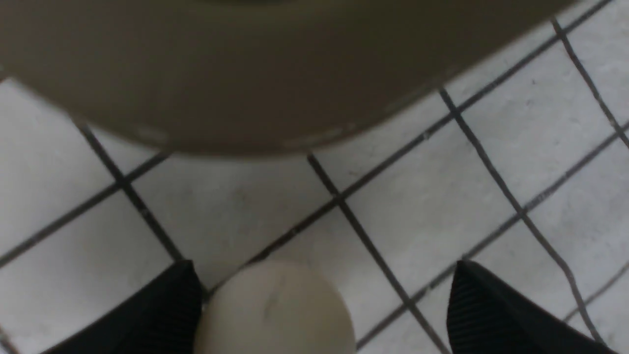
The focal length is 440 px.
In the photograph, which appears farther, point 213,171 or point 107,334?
point 213,171

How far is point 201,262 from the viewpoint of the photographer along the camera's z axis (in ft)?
0.435

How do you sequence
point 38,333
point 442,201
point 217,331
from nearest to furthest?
point 217,331
point 38,333
point 442,201

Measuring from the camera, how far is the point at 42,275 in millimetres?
124

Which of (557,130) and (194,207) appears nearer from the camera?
(194,207)

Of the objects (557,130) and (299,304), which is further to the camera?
(557,130)

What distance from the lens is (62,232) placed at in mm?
125

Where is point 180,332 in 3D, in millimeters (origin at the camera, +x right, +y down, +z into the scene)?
(-31, 34, 102)

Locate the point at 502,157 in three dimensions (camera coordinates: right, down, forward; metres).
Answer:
(0.064, -0.009, 0.153)

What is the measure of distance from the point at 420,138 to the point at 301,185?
0.042m

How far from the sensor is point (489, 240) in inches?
5.98

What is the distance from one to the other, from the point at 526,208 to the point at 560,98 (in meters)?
0.041

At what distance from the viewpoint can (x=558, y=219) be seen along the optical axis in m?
0.157

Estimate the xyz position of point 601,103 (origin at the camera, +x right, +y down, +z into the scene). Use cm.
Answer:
(10.3, -2.9, 16.2)

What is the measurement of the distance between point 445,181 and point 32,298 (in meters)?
0.129

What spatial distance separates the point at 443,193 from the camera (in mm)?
148

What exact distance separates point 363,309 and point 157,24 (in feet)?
0.346

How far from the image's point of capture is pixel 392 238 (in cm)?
14.5

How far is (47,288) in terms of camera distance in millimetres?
125

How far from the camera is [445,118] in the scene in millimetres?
148

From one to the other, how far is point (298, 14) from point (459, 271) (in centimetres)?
8.7

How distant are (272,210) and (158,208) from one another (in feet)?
0.109

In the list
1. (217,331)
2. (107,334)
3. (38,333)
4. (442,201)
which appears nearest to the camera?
(107,334)
